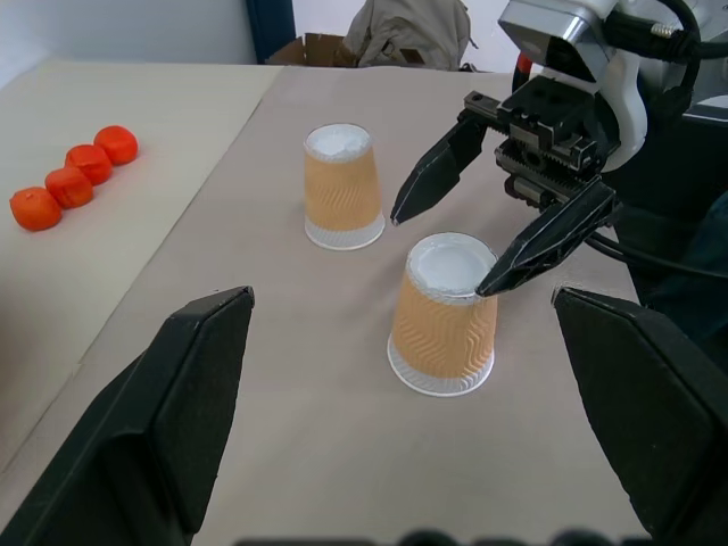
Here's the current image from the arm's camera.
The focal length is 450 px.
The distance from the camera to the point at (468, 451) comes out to 25.6 centimetres.
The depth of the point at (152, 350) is 7.0 centimetres.
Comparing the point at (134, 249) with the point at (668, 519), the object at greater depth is the point at (134, 249).
